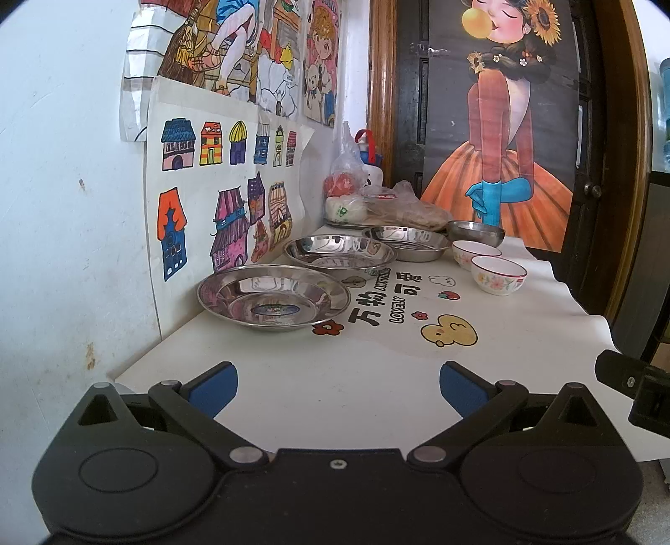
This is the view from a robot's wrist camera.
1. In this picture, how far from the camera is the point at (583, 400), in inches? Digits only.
2.7
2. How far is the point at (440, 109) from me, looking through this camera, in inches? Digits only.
35.4
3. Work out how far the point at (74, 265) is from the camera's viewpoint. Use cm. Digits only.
15.4
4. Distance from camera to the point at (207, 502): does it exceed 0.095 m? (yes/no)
no
